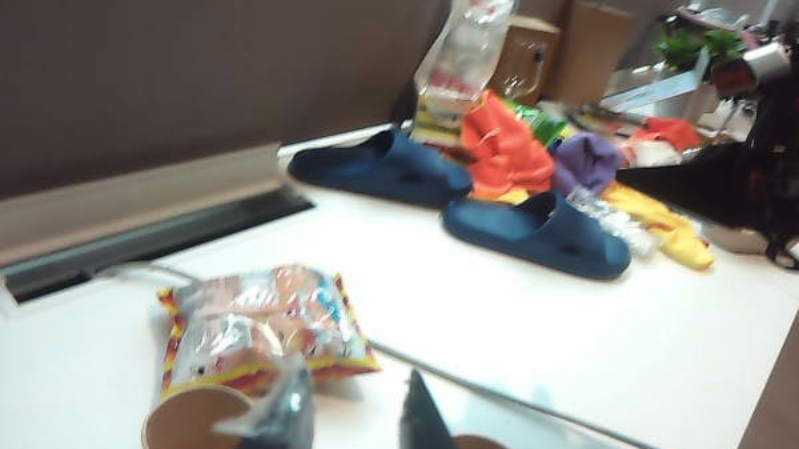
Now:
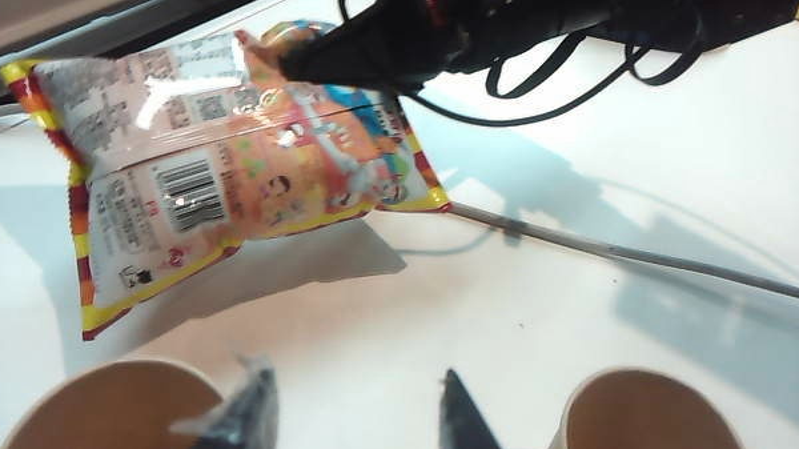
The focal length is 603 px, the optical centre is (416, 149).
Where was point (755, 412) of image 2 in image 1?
out of view
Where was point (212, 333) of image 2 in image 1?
hidden
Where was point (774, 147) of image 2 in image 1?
[643, 354]
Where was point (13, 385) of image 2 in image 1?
[117, 426]
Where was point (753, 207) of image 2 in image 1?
[616, 392]
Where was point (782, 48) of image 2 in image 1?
[668, 287]
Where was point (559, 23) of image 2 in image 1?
moved
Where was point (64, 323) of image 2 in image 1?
[150, 396]
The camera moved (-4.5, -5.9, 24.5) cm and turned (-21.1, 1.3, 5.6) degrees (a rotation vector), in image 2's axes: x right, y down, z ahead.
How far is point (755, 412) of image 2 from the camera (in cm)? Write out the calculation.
Match in image 1: out of view, so can't triangulate
Depth by eye ≈ 35.0 cm
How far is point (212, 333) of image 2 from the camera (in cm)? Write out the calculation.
Match in image 1: hidden, so can't triangulate
Depth by eye ≈ 32.7 cm
